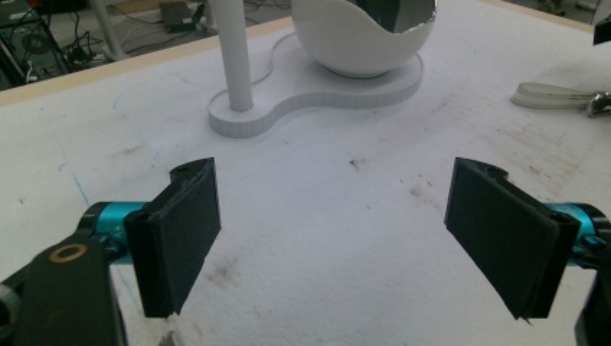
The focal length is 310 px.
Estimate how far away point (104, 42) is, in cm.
164.4
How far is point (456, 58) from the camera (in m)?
0.39
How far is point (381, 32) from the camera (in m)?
0.25
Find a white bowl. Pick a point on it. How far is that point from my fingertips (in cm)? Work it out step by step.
Where the fingertips would meet: pixel (334, 190), depth ≈ 11.2 cm
White bowl: pixel (346, 41), depth ≈ 25.9 cm
Forward = object depth − fingertip depth = 25.9 − 11.2 = 14.7 cm
Right of the fingertips ≈ 2.4 cm
Down from the fingertips ≈ -11.5 cm
Distance = √(forward² + right² + down²) = √(14.7² + 2.4² + (-11.5)²) = 18.8 cm
